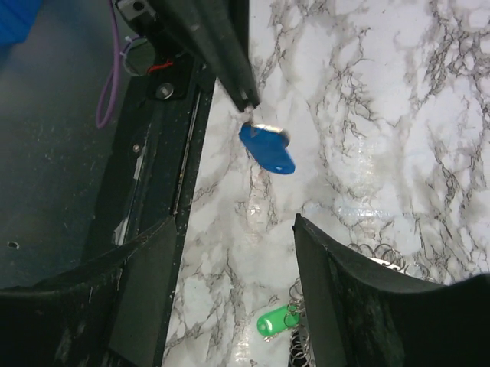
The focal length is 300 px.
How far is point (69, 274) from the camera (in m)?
0.082
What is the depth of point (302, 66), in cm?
42.6
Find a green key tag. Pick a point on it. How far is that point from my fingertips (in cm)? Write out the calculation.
Where the fingertips would meet: at (234, 224), depth ≈ 14.9 cm
Green key tag: at (281, 319), depth ≈ 32.4 cm
Ahead = object depth - fingertip depth = 32.4 - 14.9 = 17.5 cm
Right of the fingertips ≈ 4.3 cm
Down from the fingertips ≈ 12.6 cm
Distance = √(ahead² + right² + down²) = √(17.5² + 4.3² + 12.6²) = 22.0 cm
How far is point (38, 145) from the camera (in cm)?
51.4
